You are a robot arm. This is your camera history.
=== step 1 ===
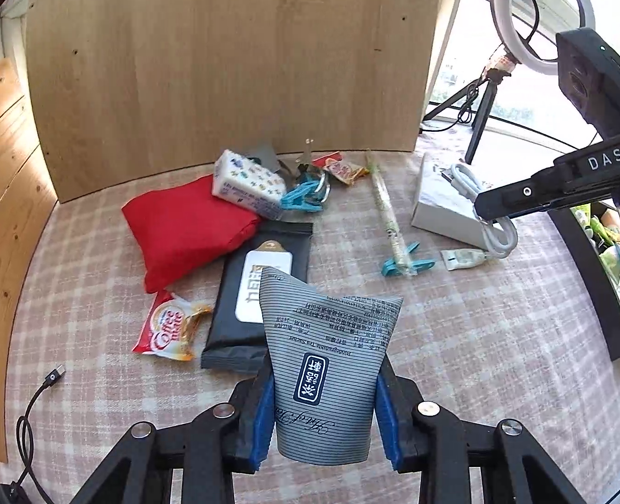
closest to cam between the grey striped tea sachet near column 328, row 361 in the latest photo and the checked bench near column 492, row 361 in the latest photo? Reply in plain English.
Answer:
It looks like the grey striped tea sachet is nearer.
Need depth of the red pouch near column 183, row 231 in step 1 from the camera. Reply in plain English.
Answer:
Roughly 21.9 centimeters from the viewpoint.
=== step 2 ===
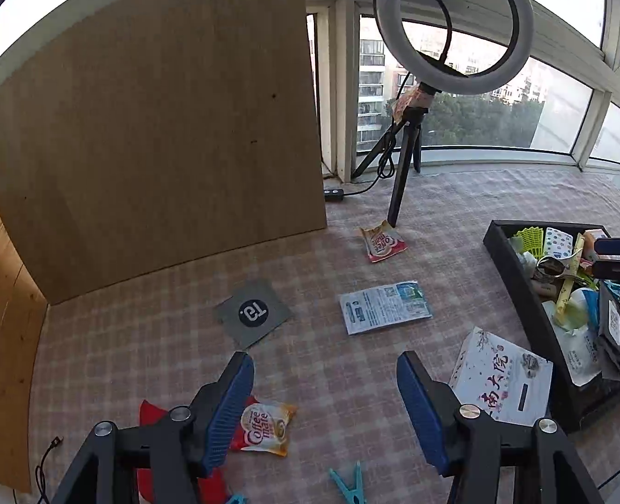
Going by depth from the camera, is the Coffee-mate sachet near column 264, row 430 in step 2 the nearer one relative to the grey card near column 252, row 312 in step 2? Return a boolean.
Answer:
True
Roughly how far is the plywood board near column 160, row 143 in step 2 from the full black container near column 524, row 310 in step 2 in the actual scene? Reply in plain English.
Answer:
Looks like 52.1 centimeters.
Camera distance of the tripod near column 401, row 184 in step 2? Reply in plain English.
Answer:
Somewhere near 40.9 centimeters.
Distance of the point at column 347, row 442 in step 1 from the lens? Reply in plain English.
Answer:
Roughly 8.2 centimeters.
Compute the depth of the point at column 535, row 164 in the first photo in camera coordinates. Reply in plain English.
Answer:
It's roughly 47.2 centimeters from the lens.
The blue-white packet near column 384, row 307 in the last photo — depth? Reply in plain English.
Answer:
It's roughly 32.6 centimeters from the lens.
